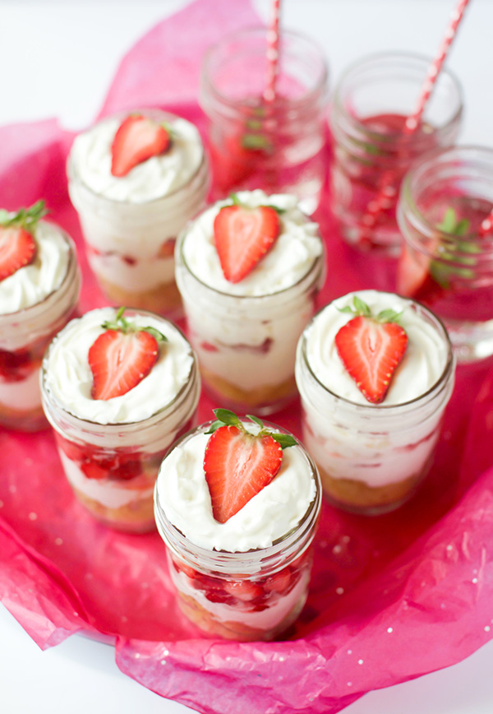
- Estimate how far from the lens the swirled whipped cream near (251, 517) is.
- Approximately 52.4 cm.
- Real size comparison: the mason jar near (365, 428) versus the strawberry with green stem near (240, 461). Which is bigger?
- my pick is the mason jar
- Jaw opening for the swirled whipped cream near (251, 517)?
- Somewhere near 6.5 cm.
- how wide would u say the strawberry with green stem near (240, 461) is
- Roughly 3.3 cm.
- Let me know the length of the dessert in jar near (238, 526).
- around 9.9 cm
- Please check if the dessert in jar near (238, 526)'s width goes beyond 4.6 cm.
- Yes
